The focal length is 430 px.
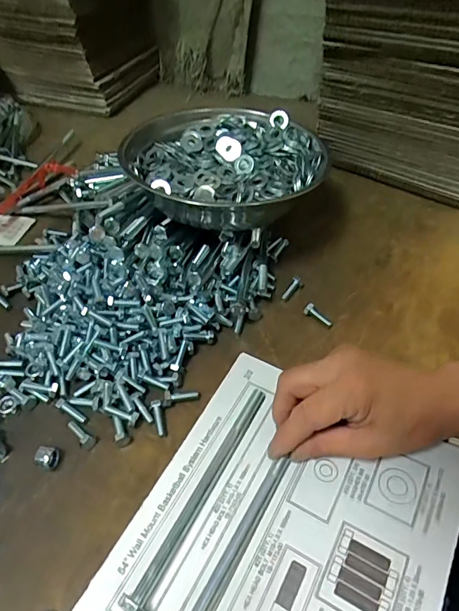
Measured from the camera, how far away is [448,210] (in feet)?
1.805

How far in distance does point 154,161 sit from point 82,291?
166 mm

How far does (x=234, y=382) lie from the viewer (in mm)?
365

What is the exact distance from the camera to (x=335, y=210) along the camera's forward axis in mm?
550

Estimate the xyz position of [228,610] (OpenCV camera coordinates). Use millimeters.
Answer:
(-1, 184, 262)

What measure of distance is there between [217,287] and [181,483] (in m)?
0.205

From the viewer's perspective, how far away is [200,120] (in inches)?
20.91

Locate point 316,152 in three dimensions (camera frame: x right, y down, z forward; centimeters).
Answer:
(9.8, -17.4, 49.2)

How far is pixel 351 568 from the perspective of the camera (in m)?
0.271

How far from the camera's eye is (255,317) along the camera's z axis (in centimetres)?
44.8

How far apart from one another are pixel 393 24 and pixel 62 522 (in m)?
0.568

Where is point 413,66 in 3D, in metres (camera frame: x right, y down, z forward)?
(0.204, -0.266, 0.483)

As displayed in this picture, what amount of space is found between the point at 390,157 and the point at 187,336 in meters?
0.367

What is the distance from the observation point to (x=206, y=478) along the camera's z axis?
0.313 metres

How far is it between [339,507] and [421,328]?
208mm

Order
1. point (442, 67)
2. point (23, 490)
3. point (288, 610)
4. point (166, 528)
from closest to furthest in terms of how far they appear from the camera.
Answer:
point (288, 610)
point (166, 528)
point (23, 490)
point (442, 67)

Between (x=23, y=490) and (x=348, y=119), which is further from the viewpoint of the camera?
(x=348, y=119)

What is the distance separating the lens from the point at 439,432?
0.955 feet

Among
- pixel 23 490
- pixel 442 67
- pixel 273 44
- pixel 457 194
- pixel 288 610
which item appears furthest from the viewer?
pixel 273 44

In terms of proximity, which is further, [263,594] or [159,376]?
[159,376]

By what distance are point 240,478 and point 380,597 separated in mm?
110

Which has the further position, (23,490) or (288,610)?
(23,490)

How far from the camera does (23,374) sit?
413 millimetres
